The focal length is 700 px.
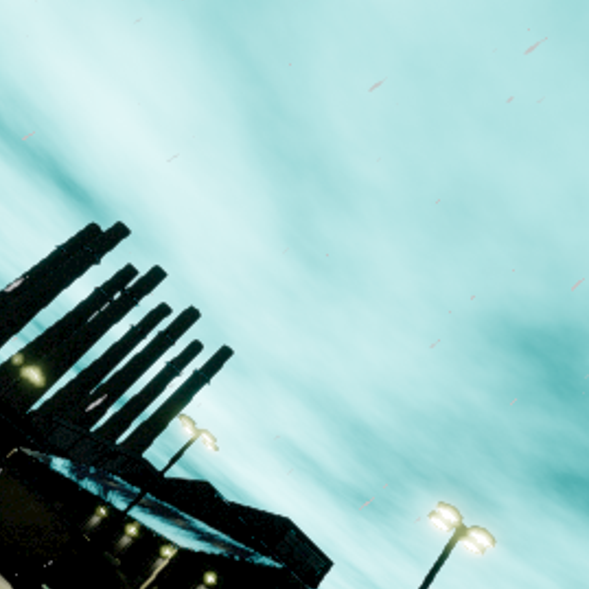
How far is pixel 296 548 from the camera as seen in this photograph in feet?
137

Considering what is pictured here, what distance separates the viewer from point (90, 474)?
170 feet

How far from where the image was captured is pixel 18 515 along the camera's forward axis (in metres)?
38.5

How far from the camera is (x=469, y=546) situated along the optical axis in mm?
21431

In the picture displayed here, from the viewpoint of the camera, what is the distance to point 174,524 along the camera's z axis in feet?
133

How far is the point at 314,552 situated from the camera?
139ft

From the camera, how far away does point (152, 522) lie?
38.8 meters

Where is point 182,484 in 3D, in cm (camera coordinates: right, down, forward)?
(-694, 1346, 4968)

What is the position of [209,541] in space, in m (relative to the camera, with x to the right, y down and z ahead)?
(-4.10, 13.52, 38.24)

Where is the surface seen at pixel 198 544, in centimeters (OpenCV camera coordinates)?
(-442, 1293, 3637)

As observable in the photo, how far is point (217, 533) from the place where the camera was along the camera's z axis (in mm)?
42758

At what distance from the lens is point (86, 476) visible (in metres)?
49.8
